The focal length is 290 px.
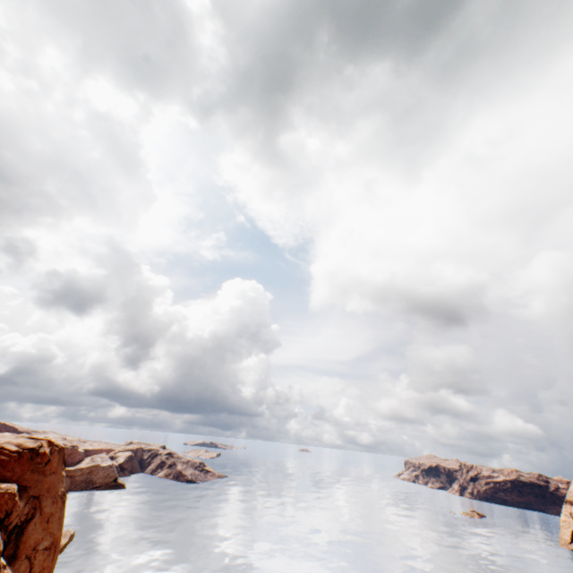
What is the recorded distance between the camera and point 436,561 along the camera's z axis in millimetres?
64125

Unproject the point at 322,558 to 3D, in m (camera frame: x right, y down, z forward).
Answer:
(7.63, 57.17, 60.28)

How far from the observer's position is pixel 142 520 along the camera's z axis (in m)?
71.3

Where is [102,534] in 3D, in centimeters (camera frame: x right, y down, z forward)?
(-3917, 5290, 6100)

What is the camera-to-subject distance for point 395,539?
75625 mm

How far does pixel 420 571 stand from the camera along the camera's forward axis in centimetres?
5844

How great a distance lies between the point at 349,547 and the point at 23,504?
67.1 meters

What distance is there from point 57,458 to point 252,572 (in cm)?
3913

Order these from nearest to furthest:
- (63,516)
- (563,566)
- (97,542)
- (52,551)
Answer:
1. (52,551)
2. (63,516)
3. (97,542)
4. (563,566)

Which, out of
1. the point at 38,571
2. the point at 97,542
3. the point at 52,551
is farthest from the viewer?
the point at 97,542

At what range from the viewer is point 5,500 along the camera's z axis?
103 ft

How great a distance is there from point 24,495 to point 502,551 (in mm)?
106353

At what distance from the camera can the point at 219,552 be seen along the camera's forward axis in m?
58.1

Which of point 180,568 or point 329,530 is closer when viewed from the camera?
point 180,568

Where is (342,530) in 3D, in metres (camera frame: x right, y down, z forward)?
(15.33, 66.85, 78.50)

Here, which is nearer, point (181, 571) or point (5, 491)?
point (5, 491)

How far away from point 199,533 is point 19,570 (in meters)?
43.7

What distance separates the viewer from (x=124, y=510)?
253ft

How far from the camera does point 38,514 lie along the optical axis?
120 feet

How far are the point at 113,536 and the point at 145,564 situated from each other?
15.6 metres

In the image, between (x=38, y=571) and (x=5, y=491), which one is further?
(x=38, y=571)

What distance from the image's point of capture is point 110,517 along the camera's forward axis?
2793 inches

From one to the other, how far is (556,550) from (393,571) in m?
60.3
